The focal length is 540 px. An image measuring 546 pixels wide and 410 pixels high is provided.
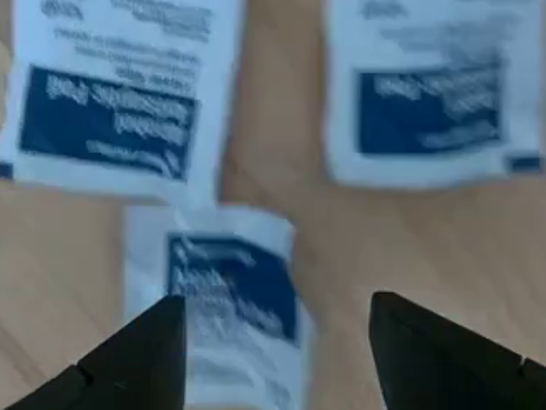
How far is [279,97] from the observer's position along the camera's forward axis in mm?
111

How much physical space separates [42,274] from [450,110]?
3.70 inches

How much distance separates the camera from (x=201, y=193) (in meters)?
0.114

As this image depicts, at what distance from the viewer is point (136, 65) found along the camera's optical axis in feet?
0.354

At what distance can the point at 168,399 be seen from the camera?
8.4cm

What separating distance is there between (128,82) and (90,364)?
0.060 m

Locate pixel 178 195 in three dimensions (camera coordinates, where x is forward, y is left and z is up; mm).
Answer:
(113, 20, 2)

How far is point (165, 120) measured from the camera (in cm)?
11.0

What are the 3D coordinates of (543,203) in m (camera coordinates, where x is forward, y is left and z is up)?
(0.120, -0.057, 0.000)

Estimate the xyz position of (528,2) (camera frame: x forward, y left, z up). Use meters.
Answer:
(0.111, -0.050, 0.040)

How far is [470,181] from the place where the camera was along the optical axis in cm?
11.8

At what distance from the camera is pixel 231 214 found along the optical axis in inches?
4.52

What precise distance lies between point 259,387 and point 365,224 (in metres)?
0.044

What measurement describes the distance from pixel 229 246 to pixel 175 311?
0.024 m

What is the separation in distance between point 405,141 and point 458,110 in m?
0.012

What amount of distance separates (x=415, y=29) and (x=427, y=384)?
68 mm

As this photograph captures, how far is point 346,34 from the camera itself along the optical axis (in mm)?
109

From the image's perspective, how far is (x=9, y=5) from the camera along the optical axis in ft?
0.341
